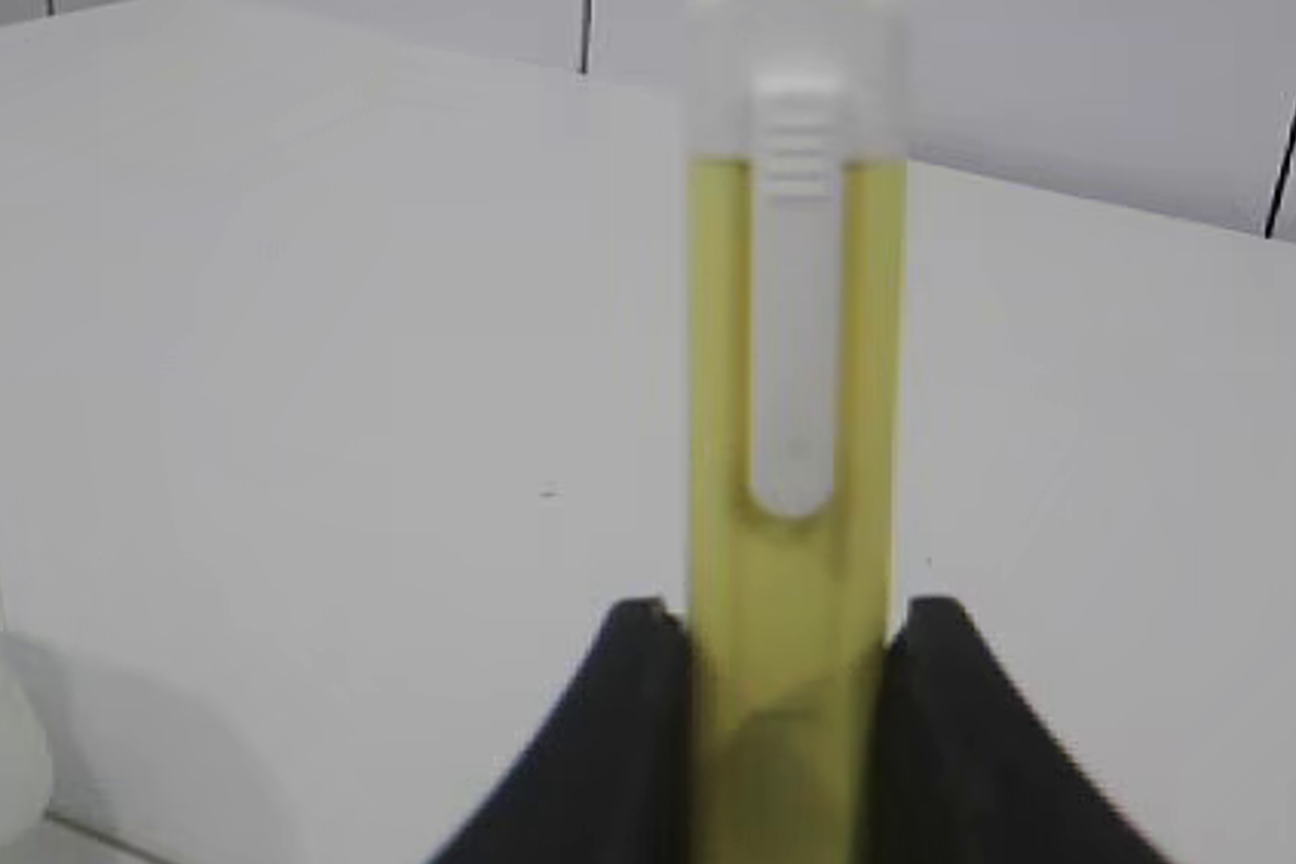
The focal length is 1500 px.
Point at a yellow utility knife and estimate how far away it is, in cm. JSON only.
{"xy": [795, 96], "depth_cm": 9.8}
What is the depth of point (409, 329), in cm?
56.2
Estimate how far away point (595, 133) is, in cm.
80.6
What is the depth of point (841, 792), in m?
0.110
